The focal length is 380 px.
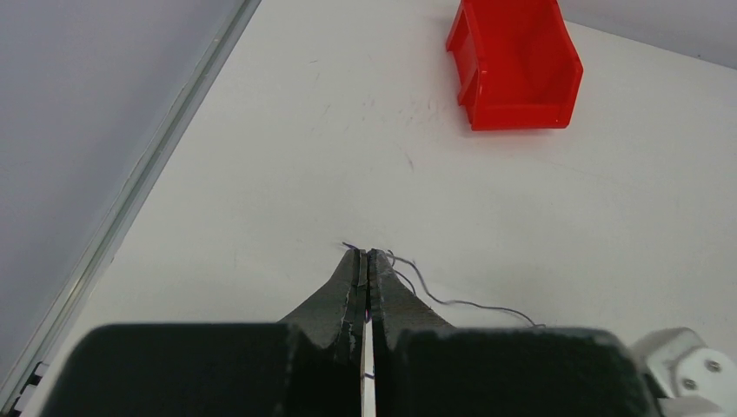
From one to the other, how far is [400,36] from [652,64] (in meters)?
0.365

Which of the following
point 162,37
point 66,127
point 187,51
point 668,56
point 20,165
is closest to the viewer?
point 20,165

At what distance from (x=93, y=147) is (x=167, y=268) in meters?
0.155

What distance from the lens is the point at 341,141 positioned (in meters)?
0.443

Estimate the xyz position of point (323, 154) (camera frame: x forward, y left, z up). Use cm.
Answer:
(43.5, 5.8, 6.7)

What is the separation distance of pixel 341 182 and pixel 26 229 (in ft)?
0.987

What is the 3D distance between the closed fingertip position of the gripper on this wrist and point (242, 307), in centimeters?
25.9

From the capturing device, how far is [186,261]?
0.376 metres

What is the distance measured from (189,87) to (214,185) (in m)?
0.159

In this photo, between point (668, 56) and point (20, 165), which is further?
point (668, 56)

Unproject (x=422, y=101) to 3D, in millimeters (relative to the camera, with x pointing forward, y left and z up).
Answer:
(476, -62, 140)

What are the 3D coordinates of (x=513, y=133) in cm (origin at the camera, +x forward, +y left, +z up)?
(46.7, -17.3, 9.8)

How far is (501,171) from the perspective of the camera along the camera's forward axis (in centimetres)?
44.4

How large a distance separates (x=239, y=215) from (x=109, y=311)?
149 millimetres

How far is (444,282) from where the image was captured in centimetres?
38.8

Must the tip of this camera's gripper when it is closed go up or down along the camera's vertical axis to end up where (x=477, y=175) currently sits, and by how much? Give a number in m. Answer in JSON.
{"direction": "up", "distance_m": 0.061}

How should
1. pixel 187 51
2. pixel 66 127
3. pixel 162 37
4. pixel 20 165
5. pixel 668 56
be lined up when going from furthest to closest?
1. pixel 668 56
2. pixel 187 51
3. pixel 162 37
4. pixel 66 127
5. pixel 20 165

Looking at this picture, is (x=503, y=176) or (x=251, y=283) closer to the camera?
(x=251, y=283)

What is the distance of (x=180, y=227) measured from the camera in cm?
38.9

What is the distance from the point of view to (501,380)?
31 millimetres

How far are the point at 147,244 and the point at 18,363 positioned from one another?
150mm

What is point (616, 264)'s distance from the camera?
410 mm

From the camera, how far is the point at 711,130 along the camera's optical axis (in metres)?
0.495

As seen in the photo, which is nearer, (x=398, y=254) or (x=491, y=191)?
(x=398, y=254)

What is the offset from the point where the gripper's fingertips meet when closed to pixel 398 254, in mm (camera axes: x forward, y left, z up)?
(247, -27, -25)

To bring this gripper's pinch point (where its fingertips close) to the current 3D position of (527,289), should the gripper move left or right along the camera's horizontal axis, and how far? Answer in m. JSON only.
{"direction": "right", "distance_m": 0.162}

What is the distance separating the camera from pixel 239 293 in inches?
14.52
